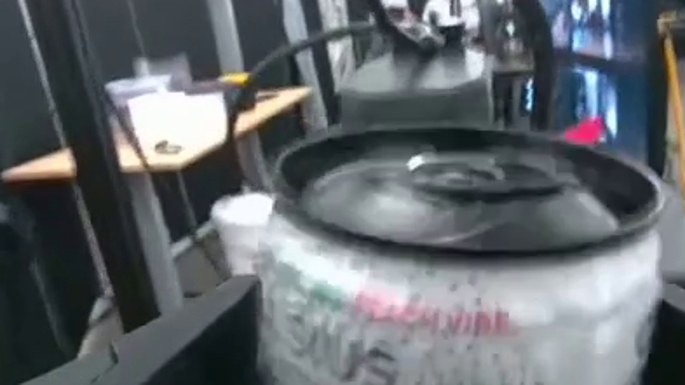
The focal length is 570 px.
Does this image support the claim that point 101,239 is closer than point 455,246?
No

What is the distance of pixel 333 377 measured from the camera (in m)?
0.074

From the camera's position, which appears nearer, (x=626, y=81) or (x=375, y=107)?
(x=375, y=107)

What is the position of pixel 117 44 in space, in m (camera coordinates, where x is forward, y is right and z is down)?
(2.866, -1.091, -0.726)

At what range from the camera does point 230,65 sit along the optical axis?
367.8 cm

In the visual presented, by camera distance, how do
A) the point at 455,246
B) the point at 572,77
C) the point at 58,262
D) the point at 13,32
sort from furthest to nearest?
the point at 58,262, the point at 13,32, the point at 572,77, the point at 455,246

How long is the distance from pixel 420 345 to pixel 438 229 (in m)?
0.015

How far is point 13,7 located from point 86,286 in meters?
1.373

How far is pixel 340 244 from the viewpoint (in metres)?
0.073

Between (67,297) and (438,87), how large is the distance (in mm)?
2876

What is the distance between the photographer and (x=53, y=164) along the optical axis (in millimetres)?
2188

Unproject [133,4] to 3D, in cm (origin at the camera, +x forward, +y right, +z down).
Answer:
(302.0, -107.1, -97.5)

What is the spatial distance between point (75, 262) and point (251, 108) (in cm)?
114.6

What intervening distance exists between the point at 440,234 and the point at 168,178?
3683 mm

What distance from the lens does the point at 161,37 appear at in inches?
125.34

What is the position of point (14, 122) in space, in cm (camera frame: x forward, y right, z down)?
(223.7, -123.0, -26.4)

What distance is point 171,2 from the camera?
10.981ft

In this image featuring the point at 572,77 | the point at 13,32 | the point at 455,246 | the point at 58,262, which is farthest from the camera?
the point at 58,262

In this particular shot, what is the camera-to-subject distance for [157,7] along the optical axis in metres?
3.207

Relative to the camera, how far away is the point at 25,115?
229.4cm

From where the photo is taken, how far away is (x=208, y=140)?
231.1 cm

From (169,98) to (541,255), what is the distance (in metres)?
2.459

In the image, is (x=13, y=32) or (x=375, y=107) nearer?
(x=375, y=107)
